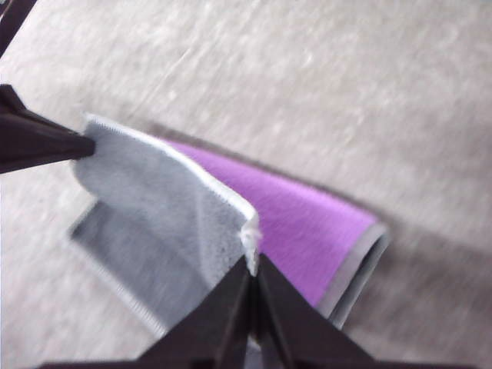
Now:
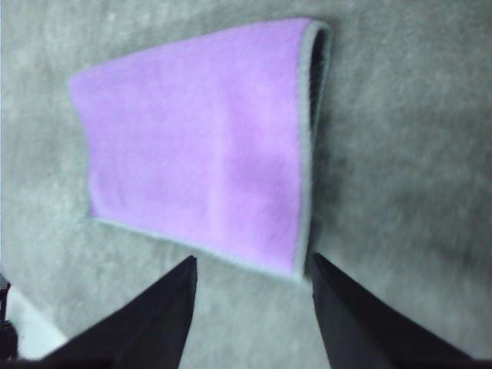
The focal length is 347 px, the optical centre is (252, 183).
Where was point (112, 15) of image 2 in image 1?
[173, 93]
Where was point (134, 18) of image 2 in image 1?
[192, 110]
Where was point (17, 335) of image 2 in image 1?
out of view
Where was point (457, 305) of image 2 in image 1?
out of view
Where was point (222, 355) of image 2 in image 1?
out of view
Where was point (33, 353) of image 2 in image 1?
out of view
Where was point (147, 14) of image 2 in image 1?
[206, 114]
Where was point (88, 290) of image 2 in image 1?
[24, 350]
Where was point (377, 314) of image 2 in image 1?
on the gripper
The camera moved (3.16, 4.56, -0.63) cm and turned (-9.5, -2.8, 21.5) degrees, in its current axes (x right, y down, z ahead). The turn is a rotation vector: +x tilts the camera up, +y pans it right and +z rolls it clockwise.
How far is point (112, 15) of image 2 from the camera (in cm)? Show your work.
In image 1: (173, 93)
Lens distortion: small
Without the rotation = (173, 93) rotated by (9.5, 2.8, -21.5) degrees = (147, 66)
Disparity in y = 66 - 15 = 51 px
Pixels from centre = 66 - 183 = -117 px
Depth = (focal length · move down - pixels from centre · move ahead) / disparity = (347 · 4.56 - (-117) · (-0.63)) / 51 = (1582.32 - 73.71) / 51 = 1508.61 / 51 = 29.6 cm
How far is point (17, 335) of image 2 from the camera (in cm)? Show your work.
In image 1: out of view, so can't triangulate
Estimated depth ≈ 43.9 cm
